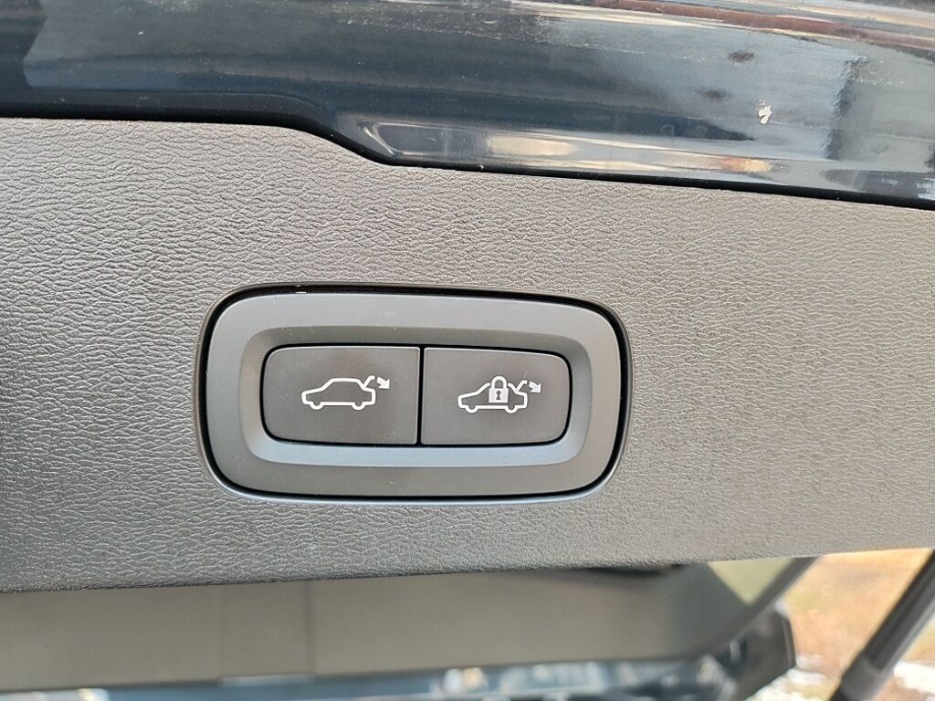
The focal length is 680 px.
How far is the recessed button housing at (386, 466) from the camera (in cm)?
15.1
